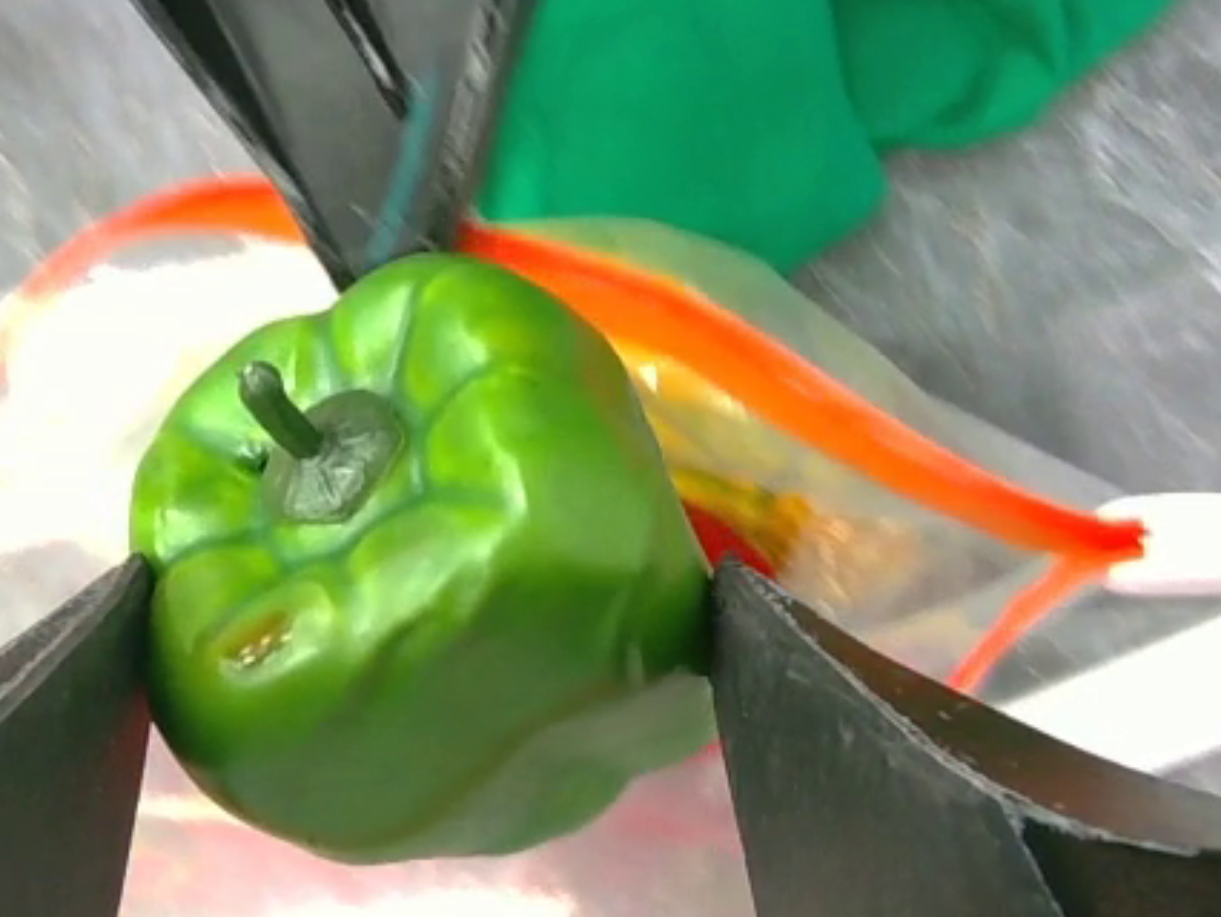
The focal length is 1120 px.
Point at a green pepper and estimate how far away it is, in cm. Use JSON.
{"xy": [414, 534], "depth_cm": 12.7}
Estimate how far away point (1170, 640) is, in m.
0.32
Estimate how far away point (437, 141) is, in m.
0.16
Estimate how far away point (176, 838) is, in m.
0.38
